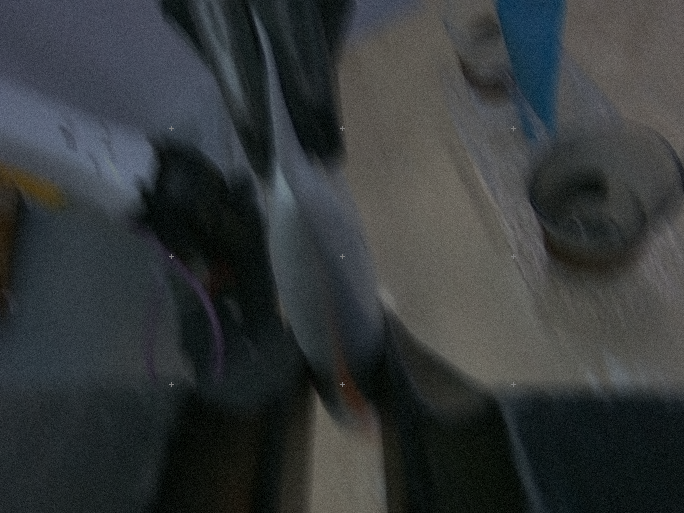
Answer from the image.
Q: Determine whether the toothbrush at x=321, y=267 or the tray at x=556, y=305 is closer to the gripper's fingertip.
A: the toothbrush
